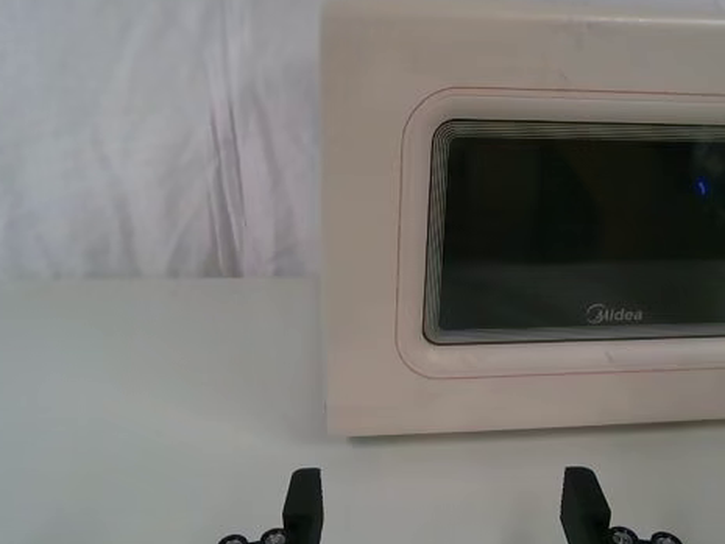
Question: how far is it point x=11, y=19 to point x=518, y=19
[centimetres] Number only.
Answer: 54.0

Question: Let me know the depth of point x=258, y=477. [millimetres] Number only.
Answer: 368

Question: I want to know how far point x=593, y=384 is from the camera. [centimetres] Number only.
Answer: 36.6

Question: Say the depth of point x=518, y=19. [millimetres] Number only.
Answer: 281

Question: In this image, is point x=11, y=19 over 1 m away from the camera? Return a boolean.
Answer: false

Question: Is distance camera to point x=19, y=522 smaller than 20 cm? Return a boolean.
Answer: false

